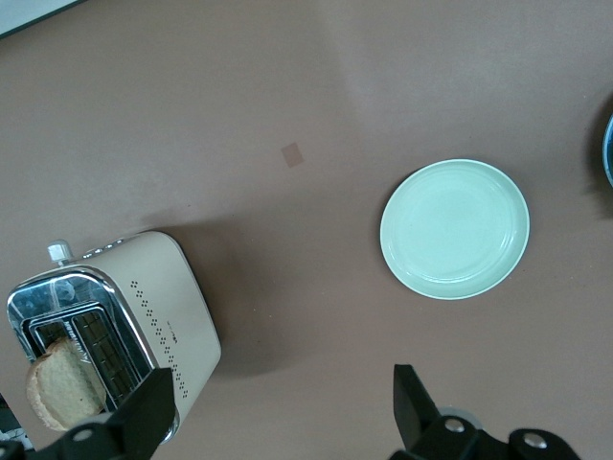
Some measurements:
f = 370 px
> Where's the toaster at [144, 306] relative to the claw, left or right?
left
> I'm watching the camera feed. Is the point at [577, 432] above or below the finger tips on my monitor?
below
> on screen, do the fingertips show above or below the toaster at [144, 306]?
below
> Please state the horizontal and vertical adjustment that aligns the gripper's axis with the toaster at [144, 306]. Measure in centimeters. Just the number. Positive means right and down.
[-18.9, 4.9]
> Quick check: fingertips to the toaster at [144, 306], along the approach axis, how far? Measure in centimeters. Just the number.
27.6
